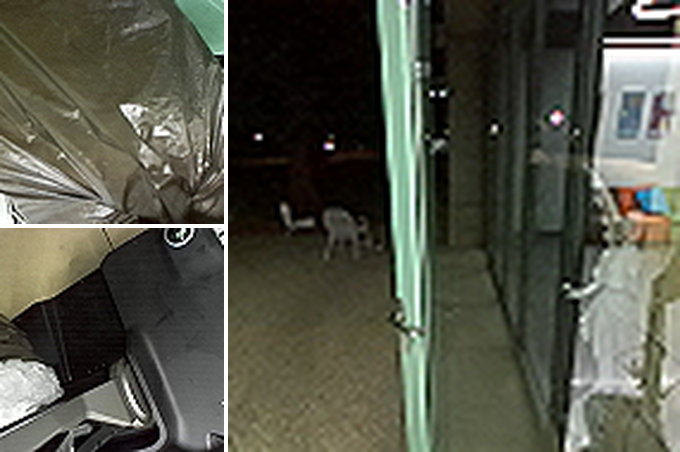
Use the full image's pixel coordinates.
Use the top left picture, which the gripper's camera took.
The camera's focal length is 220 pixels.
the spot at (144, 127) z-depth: 0.13 meters
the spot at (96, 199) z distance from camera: 0.15 meters
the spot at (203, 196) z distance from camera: 0.14 meters
